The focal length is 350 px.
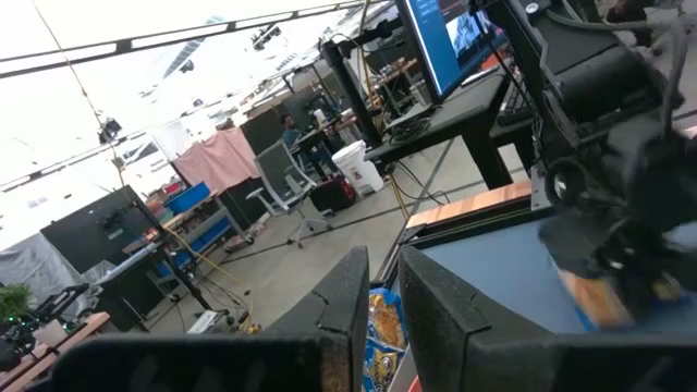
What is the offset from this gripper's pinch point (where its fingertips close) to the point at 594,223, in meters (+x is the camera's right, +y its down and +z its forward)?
(0.229, 0.005, 0.235)

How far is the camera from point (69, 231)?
2.611 meters

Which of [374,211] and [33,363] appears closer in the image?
[33,363]

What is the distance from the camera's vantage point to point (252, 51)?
5076 mm

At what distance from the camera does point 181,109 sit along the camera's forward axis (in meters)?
4.724

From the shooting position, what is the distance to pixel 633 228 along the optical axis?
0.334 metres

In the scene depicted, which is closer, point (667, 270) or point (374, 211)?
point (667, 270)

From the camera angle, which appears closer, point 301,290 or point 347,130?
point 301,290

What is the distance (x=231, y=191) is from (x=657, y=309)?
17.472ft

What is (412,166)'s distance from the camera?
4.317 m

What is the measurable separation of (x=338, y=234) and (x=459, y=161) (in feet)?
4.785

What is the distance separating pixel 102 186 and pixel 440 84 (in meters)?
4.997

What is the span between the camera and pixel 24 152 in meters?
3.918

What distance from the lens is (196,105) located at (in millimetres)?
4809

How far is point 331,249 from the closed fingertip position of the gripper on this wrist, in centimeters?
340.5

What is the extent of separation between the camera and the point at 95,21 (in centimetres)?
253.5

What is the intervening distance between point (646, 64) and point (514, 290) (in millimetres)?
338

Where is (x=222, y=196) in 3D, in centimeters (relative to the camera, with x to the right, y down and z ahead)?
(-190.7, -4.1, 521.0)

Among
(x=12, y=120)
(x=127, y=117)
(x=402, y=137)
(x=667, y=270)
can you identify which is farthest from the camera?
(x=127, y=117)

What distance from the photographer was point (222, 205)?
5.104 meters

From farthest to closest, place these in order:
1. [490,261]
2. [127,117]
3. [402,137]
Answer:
[127,117] > [402,137] > [490,261]

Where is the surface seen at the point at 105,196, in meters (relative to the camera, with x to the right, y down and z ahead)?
(-1.981, -0.022, 2.808)

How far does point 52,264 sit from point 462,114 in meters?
4.839

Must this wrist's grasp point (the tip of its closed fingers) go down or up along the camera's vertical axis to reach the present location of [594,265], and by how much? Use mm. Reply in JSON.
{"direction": "down", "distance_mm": 43}

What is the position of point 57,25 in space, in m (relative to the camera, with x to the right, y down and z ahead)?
(-1.982, -1.169, 2.350)

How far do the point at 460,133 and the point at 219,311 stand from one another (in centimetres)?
288.0

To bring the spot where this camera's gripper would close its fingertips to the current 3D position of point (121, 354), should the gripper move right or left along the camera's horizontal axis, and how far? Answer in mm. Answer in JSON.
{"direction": "left", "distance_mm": 34}
